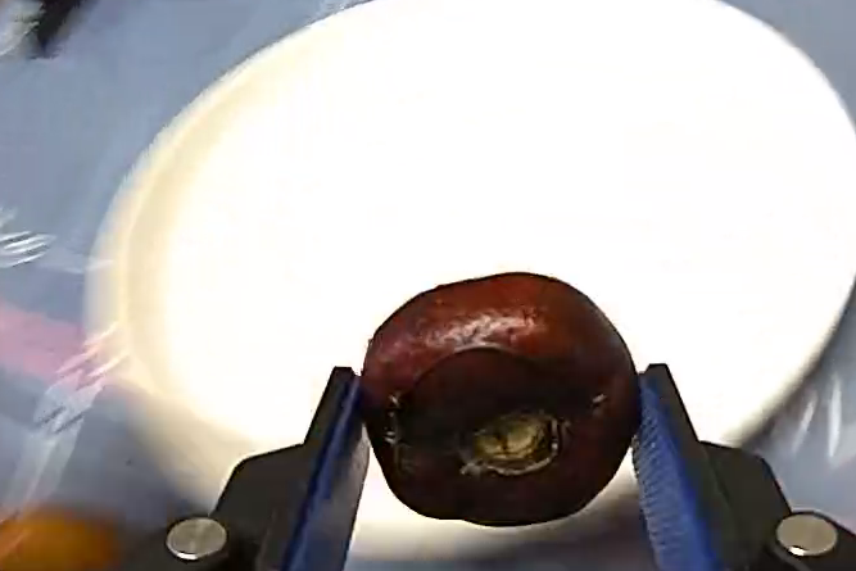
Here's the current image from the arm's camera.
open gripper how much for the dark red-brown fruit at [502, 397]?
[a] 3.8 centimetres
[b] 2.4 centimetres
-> a
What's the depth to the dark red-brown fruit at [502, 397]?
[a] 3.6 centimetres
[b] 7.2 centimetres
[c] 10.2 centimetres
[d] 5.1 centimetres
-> c
